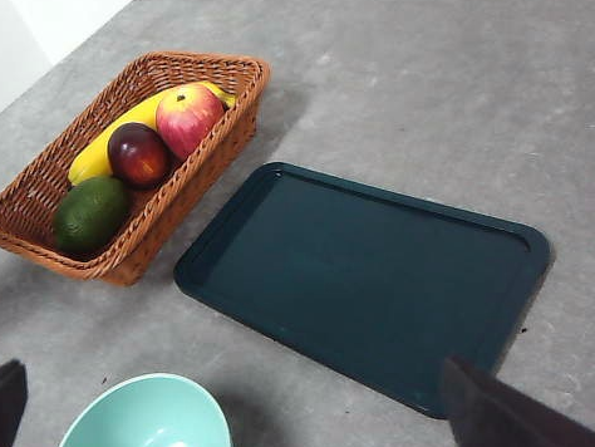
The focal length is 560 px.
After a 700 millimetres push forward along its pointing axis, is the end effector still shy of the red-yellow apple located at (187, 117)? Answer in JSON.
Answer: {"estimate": false}
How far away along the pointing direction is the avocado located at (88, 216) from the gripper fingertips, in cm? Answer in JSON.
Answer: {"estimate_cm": 38.3}
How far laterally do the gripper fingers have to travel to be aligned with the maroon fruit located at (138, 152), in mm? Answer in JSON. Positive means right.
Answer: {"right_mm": -91}
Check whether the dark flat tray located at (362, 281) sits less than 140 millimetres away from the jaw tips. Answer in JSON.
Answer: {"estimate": false}
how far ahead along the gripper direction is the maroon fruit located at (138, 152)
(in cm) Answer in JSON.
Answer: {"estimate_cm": 43.3}
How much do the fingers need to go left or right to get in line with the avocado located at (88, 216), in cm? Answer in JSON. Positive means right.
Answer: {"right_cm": -13.2}
